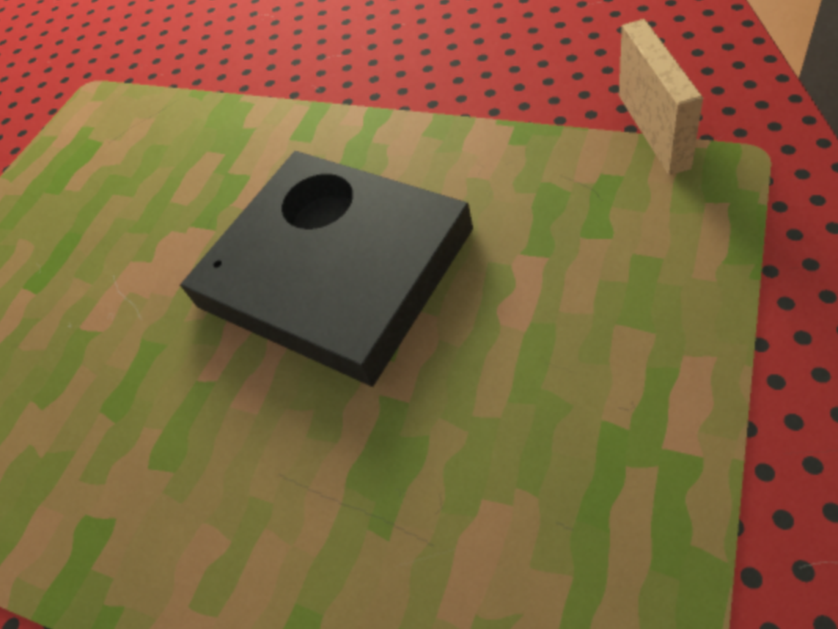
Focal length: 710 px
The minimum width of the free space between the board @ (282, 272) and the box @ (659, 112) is 3.6 inches.
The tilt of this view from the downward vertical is 35°.
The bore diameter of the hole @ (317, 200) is 1.3 inches.
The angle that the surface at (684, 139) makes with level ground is 90°.
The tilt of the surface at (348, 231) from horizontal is 0°.
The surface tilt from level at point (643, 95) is 90°.
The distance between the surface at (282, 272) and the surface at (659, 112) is 7.0 inches.
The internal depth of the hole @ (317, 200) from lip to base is 0.6 inches.
